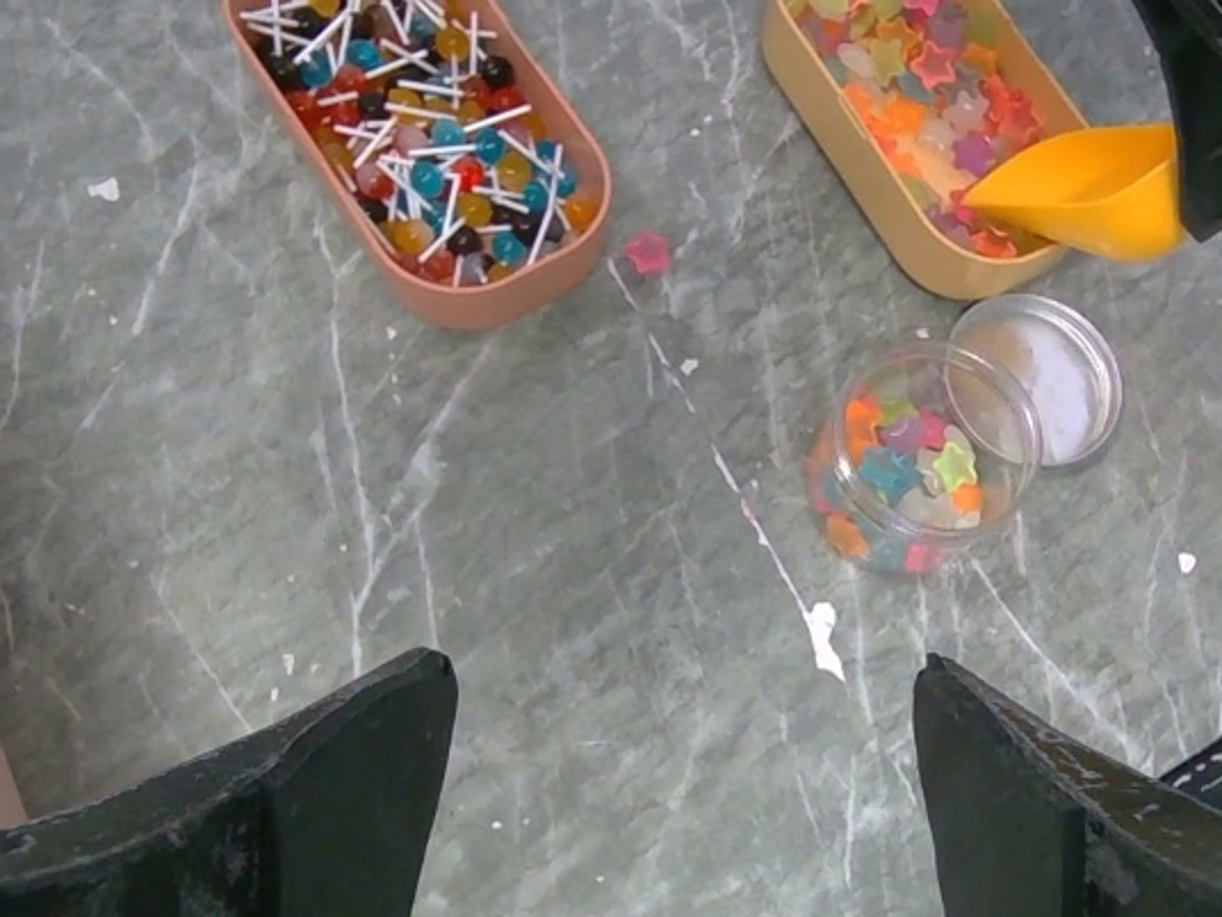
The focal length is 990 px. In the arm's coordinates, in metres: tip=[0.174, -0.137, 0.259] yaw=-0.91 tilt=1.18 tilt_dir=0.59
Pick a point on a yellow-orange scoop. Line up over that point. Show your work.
Yellow-orange scoop: pixel (1088, 188)
Spot straight below the gripper: (596, 776)
Offset right in the image ≈ 0.177 m
Offset up in the image ≈ 0.223 m
Image right, in the arm's axes = (cos(yaw), sin(yaw)) = (cos(-0.91), sin(-0.91)) = (0.614, -0.790)
Image up, in the arm's axes = (-sin(yaw), cos(yaw)) = (0.790, 0.614)
Move = offset right · image right + offset up · image up = 0.177 · (0.614, -0.790) + 0.223 · (0.790, 0.614) = (0.285, -0.003) m
Goal = tip + move = (0.174, -0.137) + (0.285, -0.003) = (0.459, -0.140) m
Length of the move = √(0.285² + (-0.003)²) = 0.285 m
Lined up to begin with (within 0.02 m)? 0.285 ≥ 0.02, so no
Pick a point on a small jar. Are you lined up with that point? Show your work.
Small jar: pixel (926, 445)
Spot straight below the gripper: (596, 776)
Offset right in the image ≈ 0.137 m
Offset up in the image ≈ 0.144 m
Image right, in the arm's axes = (cos(yaw), sin(yaw)) = (cos(-0.91), sin(-0.91)) = (0.614, -0.790)
Image up, in the arm's axes = (-sin(yaw), cos(yaw)) = (0.790, 0.614)
Move = offset right · image right + offset up · image up = 0.137 · (0.614, -0.790) + 0.144 · (0.790, 0.614) = (0.198, -0.020) m
Goal = tip + move = (0.174, -0.137) + (0.198, -0.020) = (0.372, -0.157) m
Length of the move = √(0.198² + (-0.020)²) = 0.199 m
Lined up (within 0.02 m)? 0.199 ≥ 0.02, so no
